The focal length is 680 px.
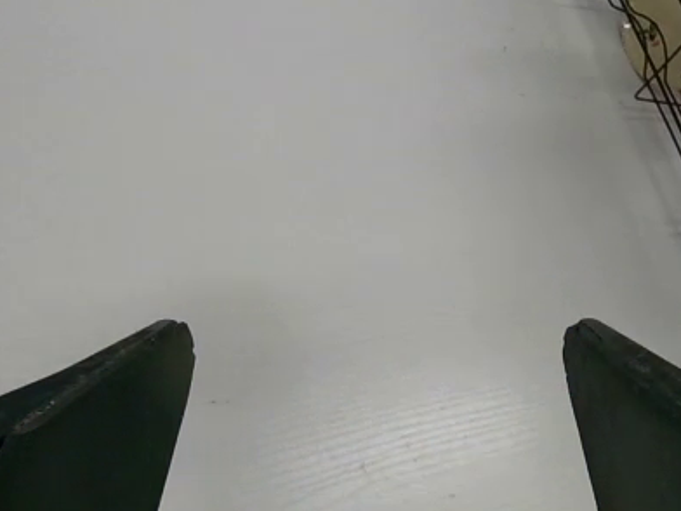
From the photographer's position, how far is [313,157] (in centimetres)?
45.7

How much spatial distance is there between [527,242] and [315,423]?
0.21 meters

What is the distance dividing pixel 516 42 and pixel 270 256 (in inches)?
12.39

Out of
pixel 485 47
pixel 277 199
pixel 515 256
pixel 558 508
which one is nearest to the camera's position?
pixel 558 508

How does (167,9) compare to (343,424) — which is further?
(167,9)

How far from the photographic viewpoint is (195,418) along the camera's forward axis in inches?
14.14

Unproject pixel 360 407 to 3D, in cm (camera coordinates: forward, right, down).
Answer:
(38.6, 1.2, 8.6)

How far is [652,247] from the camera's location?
1.676 ft

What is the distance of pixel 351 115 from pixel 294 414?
0.22 m

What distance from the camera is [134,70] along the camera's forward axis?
1.470 ft

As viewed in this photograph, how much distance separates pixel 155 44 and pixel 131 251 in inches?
6.12

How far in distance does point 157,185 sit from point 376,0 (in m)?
0.25

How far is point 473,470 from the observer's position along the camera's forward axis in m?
0.39

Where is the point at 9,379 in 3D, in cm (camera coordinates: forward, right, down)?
(34.3, -15.9, 6.0)

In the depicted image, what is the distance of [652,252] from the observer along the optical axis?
1.669 feet

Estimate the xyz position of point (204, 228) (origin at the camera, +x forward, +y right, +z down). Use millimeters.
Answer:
(410, -79, -16)

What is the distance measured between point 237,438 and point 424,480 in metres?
0.11

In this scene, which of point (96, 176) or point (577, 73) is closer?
point (96, 176)

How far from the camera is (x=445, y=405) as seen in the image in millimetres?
400

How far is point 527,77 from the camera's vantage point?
22.06 inches

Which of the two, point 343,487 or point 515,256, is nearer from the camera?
point 343,487

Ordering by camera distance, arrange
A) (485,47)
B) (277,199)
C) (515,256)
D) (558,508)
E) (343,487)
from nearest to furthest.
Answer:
1. (343,487)
2. (558,508)
3. (277,199)
4. (515,256)
5. (485,47)

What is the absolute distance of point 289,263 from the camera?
0.42 metres
